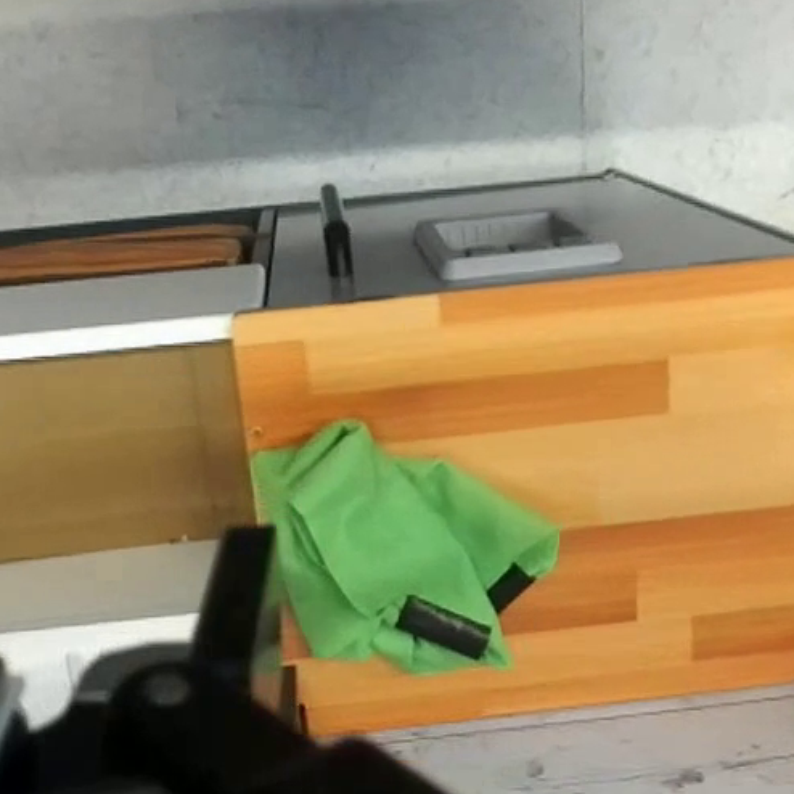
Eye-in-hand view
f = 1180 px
> Range to the green towel at [394, 529] in millimetres? A rough figure will do. Return JSON.
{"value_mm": 586}
> Would you say the green towel at [394, 529] is wider than 300 mm? Return JSON.
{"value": false}
